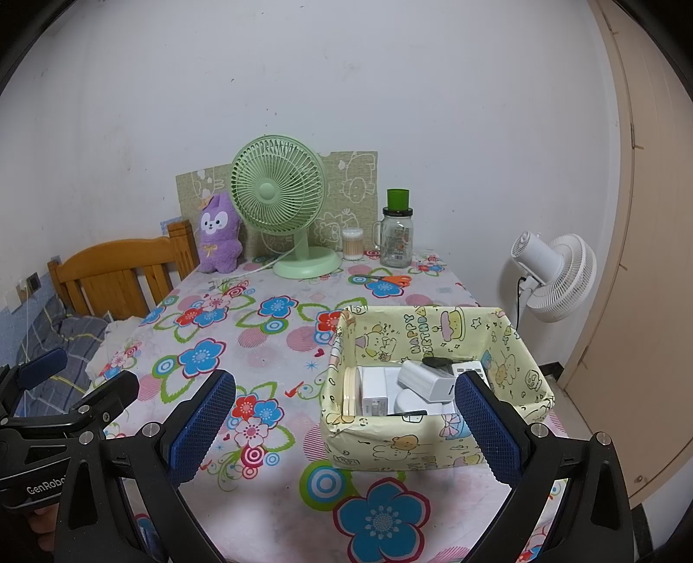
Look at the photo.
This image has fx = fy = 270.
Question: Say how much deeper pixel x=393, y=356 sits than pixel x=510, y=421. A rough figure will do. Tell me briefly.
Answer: Around 10 inches deeper.

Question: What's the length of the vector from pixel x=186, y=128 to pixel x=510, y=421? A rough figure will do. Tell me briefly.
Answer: Around 35 inches, point to point.

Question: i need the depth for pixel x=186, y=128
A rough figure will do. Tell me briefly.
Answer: Around 22 inches.

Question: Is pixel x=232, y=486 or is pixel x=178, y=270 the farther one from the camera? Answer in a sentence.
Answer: Pixel x=178, y=270 is the farther one.

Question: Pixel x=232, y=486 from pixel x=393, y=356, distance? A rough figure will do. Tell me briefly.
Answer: Best guess: 9 inches.

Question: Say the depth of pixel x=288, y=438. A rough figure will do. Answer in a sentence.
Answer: It's roughly 10 inches from the lens.

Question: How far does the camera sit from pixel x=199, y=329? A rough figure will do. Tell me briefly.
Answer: Roughly 17 inches.

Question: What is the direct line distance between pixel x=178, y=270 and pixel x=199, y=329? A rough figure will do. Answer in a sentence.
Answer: I get 16 inches.

